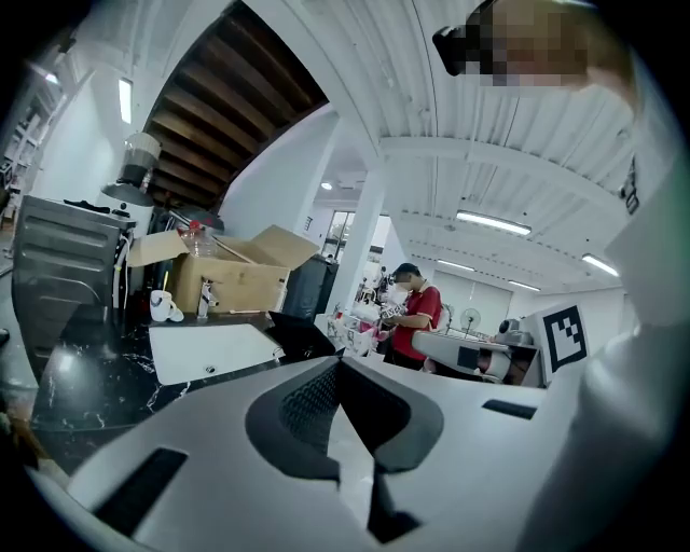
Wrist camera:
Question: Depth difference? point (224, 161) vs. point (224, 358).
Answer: Approx. 1.01 metres.

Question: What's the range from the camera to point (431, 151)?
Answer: Approx. 1.34 metres.

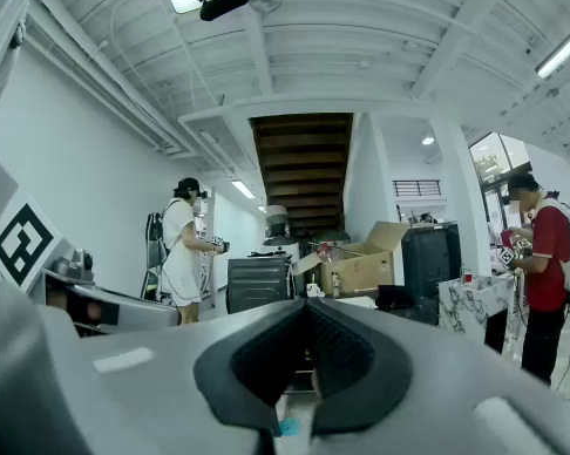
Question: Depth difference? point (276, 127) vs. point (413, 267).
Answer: Approx. 0.49 metres.

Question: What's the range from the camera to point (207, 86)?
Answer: Approx. 1.29 metres.

